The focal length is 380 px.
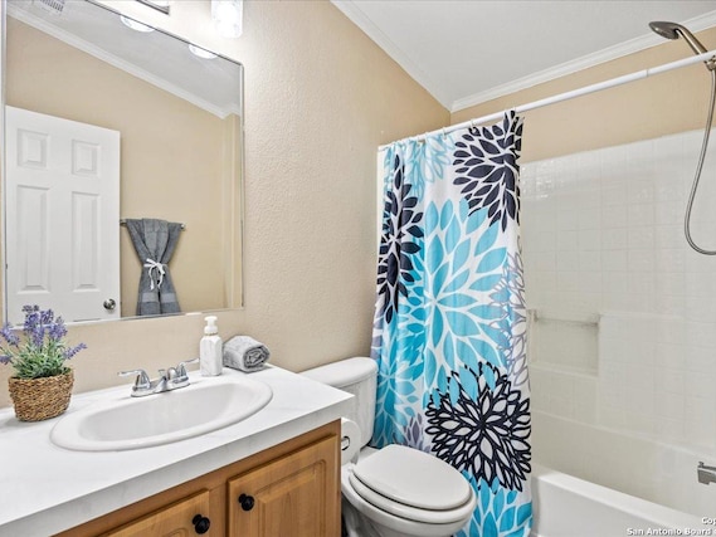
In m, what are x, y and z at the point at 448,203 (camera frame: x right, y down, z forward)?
(0.41, -0.30, 1.72)

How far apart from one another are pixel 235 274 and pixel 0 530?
3.23 ft

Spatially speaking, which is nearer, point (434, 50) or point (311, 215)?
point (311, 215)

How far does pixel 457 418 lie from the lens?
1.65 metres

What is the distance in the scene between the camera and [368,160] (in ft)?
6.68

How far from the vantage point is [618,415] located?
1947 millimetres

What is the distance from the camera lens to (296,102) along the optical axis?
171 cm

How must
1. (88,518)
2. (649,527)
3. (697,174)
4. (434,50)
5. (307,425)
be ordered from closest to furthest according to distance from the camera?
(88,518) → (307,425) → (649,527) → (697,174) → (434,50)

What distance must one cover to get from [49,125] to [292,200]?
827mm

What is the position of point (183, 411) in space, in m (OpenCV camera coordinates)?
(-0.52, 0.43, 1.17)

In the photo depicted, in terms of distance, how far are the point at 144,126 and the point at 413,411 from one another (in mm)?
1589

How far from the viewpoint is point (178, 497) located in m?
0.79

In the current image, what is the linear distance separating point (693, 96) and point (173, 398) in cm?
256

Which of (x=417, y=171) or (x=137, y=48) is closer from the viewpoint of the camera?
(x=137, y=48)

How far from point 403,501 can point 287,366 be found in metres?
0.70

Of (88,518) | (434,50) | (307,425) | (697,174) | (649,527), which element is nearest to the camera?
(88,518)

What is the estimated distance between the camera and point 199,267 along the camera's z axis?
1.43 metres

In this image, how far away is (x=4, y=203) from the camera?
1.06 m

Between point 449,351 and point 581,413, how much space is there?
97 centimetres

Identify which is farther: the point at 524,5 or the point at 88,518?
the point at 524,5

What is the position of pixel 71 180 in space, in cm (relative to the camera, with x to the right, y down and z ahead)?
(-84, -26, 116)

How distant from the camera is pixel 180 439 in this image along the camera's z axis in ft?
2.79

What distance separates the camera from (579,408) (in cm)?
206
